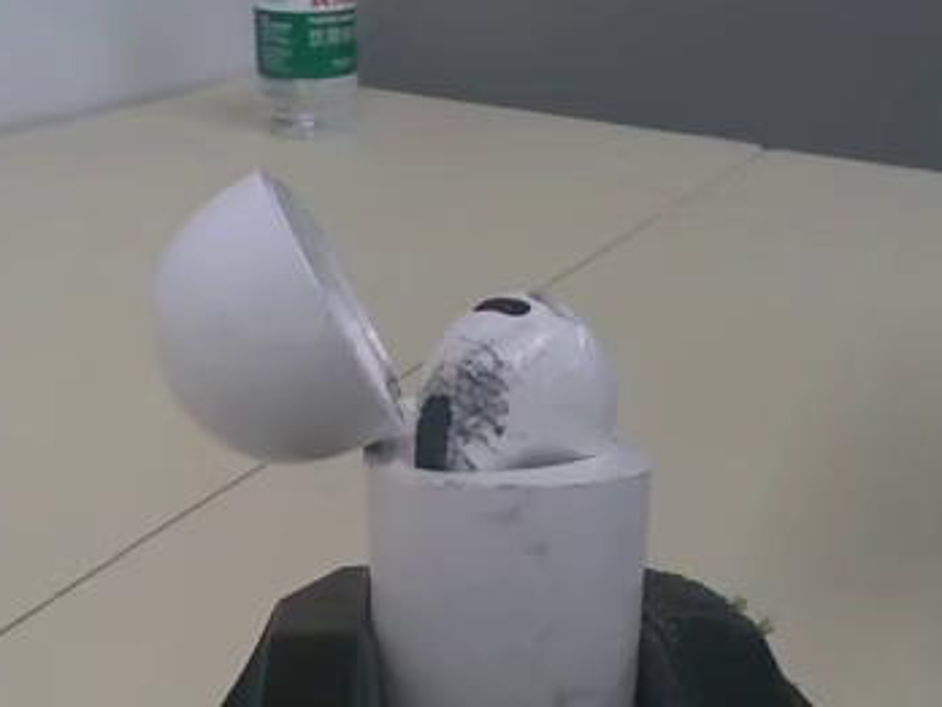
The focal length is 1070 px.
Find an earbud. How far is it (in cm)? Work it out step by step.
Location: (518, 396)
Edges: (426, 383), (613, 383)
Size in the image = 613 - 426 = 187 px
True size ≈ 1.3 cm
Distance = focal length × true size / size in the image = 1070 × 1.3 / 187 = 7.4 cm
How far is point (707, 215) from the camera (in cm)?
54.4
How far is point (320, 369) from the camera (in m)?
0.07
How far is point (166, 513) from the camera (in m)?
0.29
